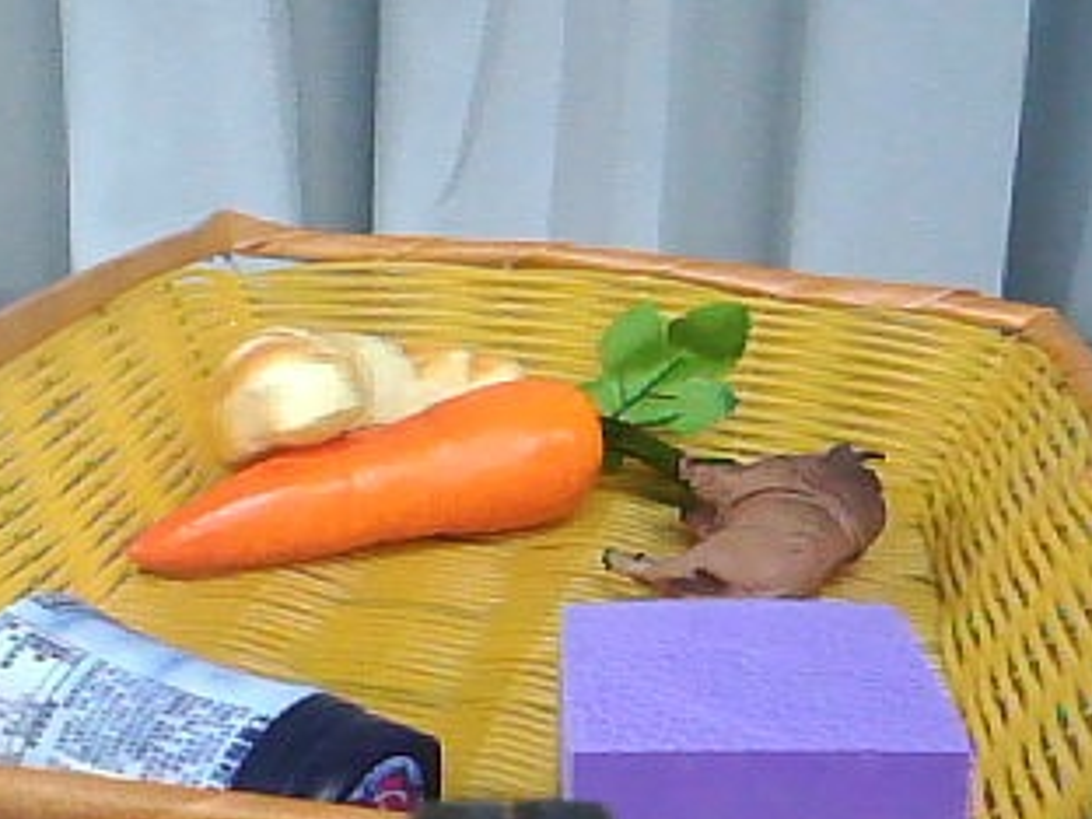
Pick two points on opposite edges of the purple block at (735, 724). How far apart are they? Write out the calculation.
Real size ~ 6.2 cm
Edge pixels: (565, 705), (972, 752)
Size in pixels = sqrt((972 - 565)**2 + (752 - 705)**2) = 410 px
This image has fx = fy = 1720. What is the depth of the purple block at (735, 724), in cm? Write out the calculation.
Depth = focal length * real size / size in pixels = 1720 * 6.2 / 410 = 26.0 cm
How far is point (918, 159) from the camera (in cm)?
72.5
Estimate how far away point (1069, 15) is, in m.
0.728
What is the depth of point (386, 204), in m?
0.738
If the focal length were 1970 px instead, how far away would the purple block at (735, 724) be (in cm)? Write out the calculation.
Depth = focal length * real size / size in pixels = 1970 * 6.2 / 410 = 29.8 cm
